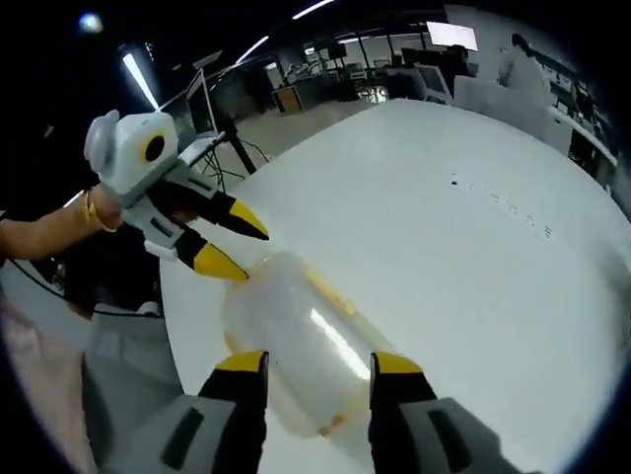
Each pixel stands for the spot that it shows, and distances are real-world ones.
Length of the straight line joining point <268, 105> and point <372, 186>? Roughly 5.882 m.
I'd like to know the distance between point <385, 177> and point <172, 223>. Roughly 0.368 m.
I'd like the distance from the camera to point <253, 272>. Roughly 0.327 m.
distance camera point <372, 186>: Roughly 0.369 m.
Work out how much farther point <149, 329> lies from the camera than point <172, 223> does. Roughly 0.156 m.
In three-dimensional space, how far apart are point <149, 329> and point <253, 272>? Roughly 0.269 m.
